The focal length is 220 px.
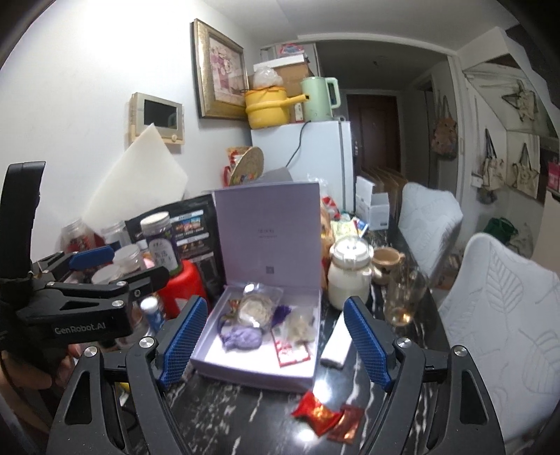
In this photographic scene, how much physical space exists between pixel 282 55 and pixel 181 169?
3.025ft

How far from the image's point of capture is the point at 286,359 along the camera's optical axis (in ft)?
1.152

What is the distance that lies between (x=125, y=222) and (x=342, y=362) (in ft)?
1.773

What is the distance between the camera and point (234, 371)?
0.974 feet

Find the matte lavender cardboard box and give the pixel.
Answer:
(245, 368)

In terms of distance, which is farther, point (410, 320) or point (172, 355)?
point (410, 320)

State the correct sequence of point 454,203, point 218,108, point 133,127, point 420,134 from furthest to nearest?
point 420,134 > point 218,108 > point 454,203 > point 133,127

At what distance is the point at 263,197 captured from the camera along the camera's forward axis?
0.421 metres

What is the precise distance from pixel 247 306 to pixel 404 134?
12.651 ft

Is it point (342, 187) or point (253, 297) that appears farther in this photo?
point (342, 187)

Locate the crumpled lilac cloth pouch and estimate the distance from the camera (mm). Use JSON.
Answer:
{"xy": [244, 337], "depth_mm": 382}

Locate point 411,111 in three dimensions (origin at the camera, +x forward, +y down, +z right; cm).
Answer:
(244.1, -198.9, 212.3)

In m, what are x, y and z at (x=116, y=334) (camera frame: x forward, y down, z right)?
(0.089, 0.054, -0.090)

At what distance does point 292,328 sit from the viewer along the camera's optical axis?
0.396 metres

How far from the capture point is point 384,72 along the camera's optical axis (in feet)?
6.063

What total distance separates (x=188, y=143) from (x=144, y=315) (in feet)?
2.049

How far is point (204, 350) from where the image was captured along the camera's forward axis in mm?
370

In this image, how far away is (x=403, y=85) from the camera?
88.25 inches

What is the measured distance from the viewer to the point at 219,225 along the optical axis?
464 mm
